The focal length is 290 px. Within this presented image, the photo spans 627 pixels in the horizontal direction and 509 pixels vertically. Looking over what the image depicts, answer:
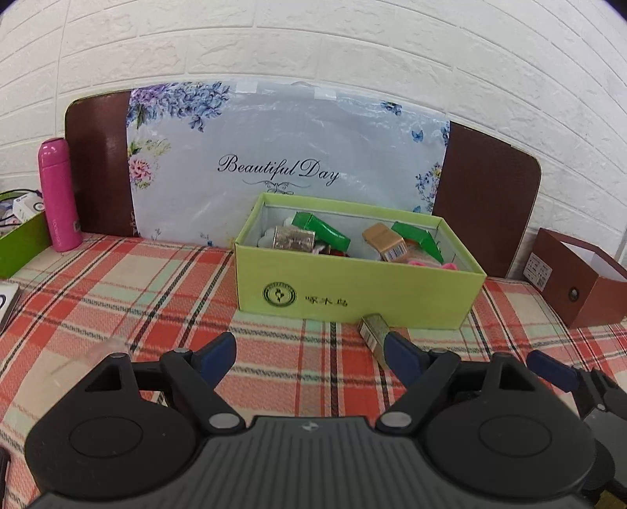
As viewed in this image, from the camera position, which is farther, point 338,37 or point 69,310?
point 338,37

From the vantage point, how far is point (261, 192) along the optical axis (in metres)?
0.411

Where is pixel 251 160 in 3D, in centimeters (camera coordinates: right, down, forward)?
(-8.1, -14.7, 38.6)

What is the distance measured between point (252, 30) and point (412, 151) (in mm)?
292

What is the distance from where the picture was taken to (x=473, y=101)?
350 mm

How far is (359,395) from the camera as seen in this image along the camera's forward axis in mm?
248

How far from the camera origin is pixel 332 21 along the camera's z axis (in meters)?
0.301

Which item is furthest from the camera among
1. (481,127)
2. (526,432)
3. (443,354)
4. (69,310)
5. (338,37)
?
(481,127)

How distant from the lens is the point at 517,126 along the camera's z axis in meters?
0.359

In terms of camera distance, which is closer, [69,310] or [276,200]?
[69,310]

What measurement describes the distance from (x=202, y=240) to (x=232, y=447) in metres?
0.439

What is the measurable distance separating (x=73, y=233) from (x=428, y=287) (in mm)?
557

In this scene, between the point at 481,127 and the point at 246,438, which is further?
the point at 481,127

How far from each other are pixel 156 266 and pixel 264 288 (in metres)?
0.183

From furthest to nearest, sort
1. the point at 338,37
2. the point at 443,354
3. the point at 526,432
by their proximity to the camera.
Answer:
the point at 338,37 → the point at 443,354 → the point at 526,432

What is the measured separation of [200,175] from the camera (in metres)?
0.395

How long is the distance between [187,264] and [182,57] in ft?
1.039

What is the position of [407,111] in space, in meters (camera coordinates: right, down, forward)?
(0.137, -0.215, 0.350)

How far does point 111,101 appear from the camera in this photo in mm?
330

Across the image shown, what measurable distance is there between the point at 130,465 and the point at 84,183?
0.549 m

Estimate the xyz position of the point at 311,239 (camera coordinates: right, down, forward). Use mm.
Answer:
(2, -24, 277)

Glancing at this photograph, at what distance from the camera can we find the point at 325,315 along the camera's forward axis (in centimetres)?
32.2

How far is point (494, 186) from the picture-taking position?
39.4cm
